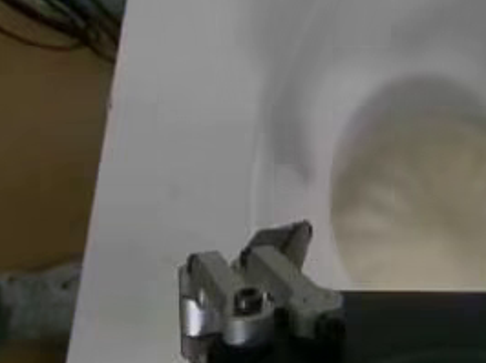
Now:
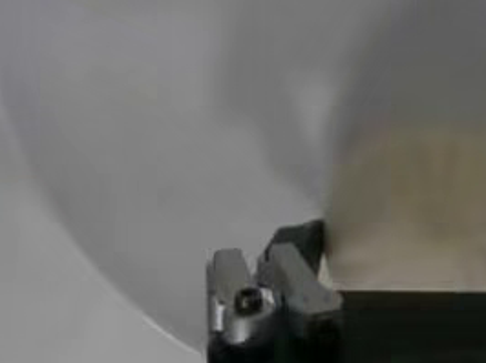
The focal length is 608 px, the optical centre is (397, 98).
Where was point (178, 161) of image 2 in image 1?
hidden
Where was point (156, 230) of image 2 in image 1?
out of view
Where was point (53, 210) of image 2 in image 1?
out of view
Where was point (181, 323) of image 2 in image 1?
out of view
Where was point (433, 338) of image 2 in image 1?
on the gripper
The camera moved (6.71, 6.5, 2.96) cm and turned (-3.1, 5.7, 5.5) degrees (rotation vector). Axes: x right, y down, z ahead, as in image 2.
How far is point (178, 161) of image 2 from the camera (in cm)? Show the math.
Match in image 1: hidden, so can't triangulate
Depth by eye ≈ 24.2 cm
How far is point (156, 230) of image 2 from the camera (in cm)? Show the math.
Match in image 1: out of view, so can't triangulate
Depth by eye ≈ 24.0 cm
